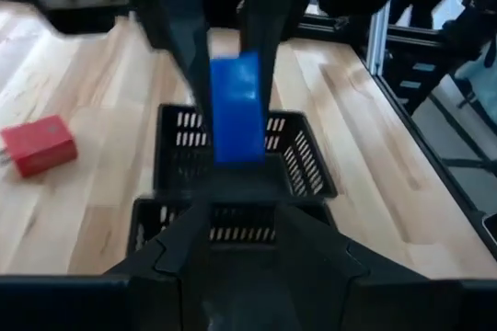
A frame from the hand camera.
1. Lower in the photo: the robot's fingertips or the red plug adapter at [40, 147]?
The robot's fingertips.
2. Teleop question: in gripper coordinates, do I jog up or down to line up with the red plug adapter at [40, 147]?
Down.
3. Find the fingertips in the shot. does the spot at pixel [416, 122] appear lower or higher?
Higher.
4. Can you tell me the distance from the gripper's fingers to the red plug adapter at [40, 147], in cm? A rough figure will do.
25 cm.
